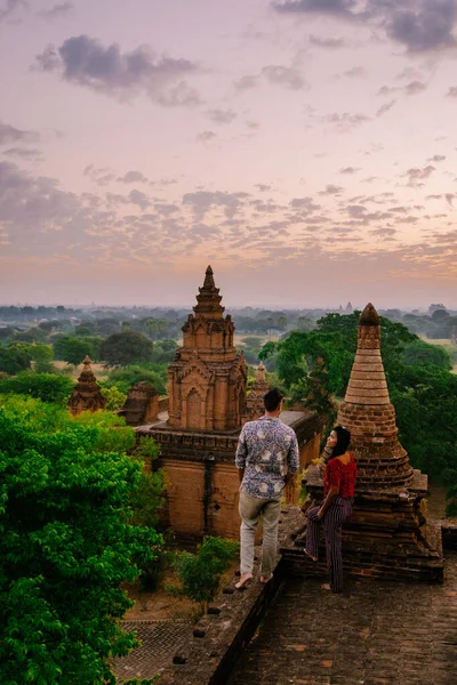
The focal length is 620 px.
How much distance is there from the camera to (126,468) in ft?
38.6

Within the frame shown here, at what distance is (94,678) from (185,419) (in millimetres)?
21624

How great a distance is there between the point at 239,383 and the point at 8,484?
21619 millimetres

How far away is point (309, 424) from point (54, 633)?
90.3 ft

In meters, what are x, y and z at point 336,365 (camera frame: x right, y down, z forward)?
(6.19, 1.34, 35.78)

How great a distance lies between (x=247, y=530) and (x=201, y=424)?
21.7m

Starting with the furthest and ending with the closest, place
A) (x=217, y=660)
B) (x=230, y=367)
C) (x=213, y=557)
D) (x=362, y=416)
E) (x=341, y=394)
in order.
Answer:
1. (x=341, y=394)
2. (x=230, y=367)
3. (x=213, y=557)
4. (x=362, y=416)
5. (x=217, y=660)

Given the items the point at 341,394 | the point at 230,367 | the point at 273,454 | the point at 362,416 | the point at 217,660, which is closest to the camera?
the point at 217,660

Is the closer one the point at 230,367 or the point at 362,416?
the point at 362,416

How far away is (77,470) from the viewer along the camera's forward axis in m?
10.5

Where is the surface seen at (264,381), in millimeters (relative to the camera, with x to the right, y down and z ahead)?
(1875, 2053, 32500)

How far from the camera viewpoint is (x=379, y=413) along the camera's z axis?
1053 cm

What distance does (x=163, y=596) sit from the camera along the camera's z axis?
25.6 m

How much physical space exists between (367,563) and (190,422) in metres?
21.4

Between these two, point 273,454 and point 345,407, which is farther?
point 345,407

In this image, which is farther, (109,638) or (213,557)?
(213,557)

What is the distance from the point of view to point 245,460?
8.61 meters

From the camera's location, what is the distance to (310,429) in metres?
36.1

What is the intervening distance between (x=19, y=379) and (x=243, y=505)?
48833mm

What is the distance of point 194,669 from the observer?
6.92 m

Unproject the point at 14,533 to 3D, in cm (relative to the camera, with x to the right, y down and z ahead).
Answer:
(-334, 298, 973)

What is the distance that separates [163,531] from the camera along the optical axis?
97.4 ft

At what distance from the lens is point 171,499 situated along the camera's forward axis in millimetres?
29797
